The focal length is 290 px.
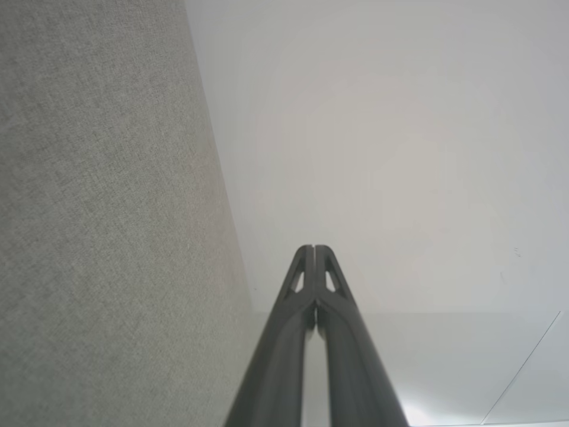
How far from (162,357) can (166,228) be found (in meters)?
0.10

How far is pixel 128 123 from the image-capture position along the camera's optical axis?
0.661ft

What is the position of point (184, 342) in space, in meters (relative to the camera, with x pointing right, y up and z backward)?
(-0.090, -0.117, -0.277)

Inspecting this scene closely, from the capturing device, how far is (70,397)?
162 millimetres

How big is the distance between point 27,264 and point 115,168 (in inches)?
2.89

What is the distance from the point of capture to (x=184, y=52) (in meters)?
0.29

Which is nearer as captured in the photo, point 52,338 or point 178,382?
point 52,338

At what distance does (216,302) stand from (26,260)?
0.778 ft

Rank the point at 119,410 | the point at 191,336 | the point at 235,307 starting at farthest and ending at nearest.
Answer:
the point at 235,307, the point at 191,336, the point at 119,410

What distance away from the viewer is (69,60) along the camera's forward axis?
157 millimetres

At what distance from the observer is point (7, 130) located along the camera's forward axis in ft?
0.42

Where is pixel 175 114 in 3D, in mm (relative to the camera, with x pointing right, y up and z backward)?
(-97, 89, -265)

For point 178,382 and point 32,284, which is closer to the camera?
point 32,284

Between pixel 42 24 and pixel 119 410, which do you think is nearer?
pixel 42 24

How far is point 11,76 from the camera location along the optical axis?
129mm

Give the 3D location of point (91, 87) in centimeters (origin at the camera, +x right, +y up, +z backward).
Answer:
(-10.9, 7.2, -17.1)

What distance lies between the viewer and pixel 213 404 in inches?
13.30

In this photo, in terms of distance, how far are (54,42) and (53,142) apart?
5.0 cm

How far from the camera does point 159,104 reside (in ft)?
0.79

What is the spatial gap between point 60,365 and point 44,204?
0.268 feet

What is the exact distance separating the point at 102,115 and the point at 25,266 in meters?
0.09

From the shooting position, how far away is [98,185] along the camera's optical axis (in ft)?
0.58

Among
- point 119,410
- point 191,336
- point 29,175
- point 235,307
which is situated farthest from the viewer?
point 235,307
